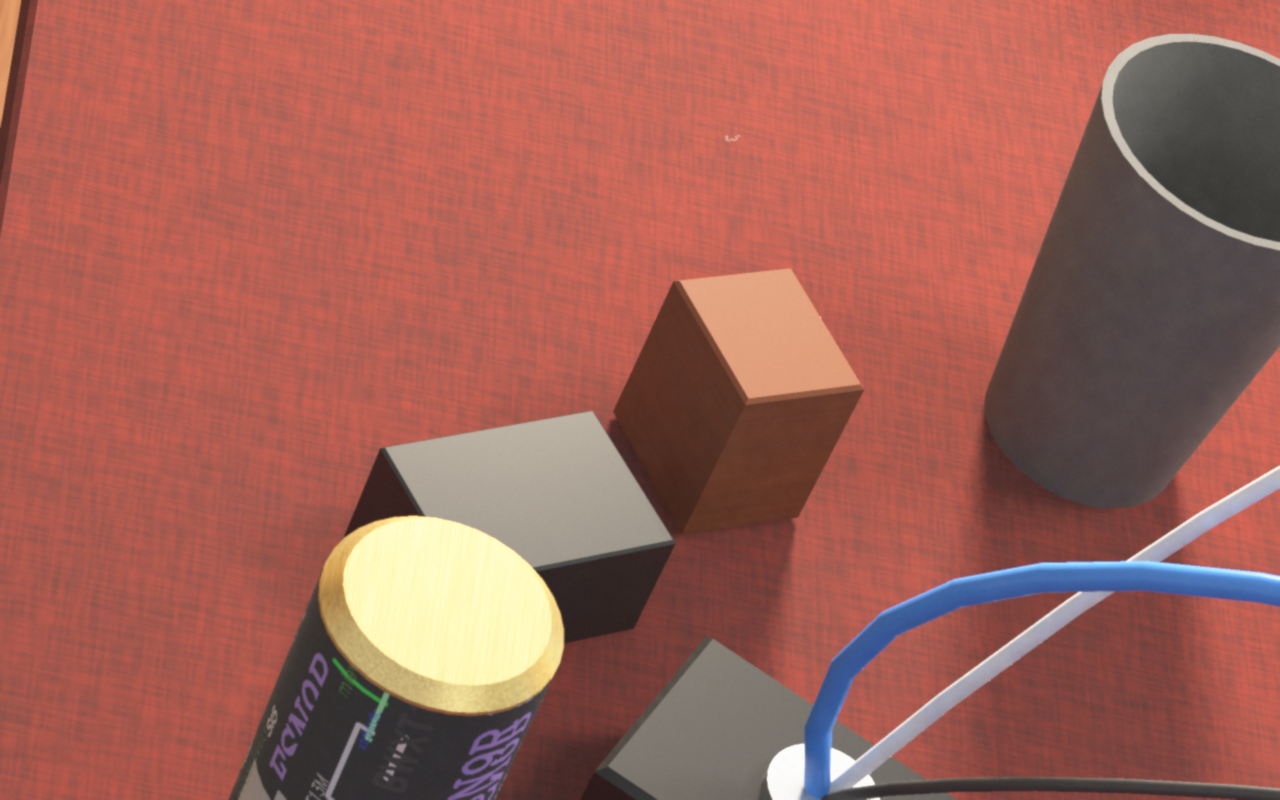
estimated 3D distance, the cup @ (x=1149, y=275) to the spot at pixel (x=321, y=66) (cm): 24.7
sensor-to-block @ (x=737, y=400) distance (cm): 108.1
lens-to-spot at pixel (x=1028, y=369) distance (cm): 115.6
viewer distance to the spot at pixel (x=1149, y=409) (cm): 113.9
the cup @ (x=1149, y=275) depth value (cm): 110.5
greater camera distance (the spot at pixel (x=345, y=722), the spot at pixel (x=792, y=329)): spot at pixel (x=792, y=329)
